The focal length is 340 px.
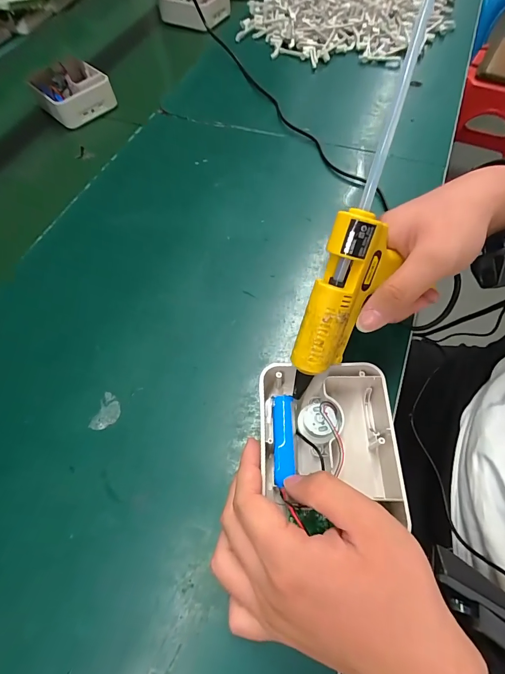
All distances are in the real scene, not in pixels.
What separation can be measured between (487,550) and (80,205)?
1.905 feet

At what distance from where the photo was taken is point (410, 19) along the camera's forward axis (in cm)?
60.8

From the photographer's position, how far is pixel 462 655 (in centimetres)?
17.2

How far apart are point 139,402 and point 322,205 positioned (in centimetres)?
32.0

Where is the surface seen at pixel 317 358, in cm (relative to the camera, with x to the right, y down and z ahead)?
(4.6, 1.5, 24.4)

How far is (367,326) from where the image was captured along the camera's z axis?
0.25 meters

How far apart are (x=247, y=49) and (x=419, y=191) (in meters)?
0.42

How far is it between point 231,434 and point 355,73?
0.63 m

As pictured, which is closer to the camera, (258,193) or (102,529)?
(102,529)

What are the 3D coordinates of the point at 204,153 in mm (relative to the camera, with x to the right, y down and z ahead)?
(-68, -258, 478)

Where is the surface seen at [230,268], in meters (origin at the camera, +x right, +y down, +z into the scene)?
(-0.025, -0.078, 0.385)

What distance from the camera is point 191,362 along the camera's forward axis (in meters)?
0.33

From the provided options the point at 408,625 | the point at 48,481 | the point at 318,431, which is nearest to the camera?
the point at 408,625

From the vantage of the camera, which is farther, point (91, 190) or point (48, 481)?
point (91, 190)

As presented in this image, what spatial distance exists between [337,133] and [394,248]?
0.44m

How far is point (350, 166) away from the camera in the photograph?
45.7 centimetres

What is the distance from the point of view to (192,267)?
0.39 m

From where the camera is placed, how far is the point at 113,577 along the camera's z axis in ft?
0.81

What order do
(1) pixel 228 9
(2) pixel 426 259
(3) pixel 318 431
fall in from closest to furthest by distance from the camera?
(2) pixel 426 259 → (3) pixel 318 431 → (1) pixel 228 9

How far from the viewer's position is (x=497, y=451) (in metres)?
0.32

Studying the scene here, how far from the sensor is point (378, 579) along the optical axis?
0.585ft

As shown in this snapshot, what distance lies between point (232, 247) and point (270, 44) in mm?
476

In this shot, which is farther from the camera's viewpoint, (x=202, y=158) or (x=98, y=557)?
(x=202, y=158)
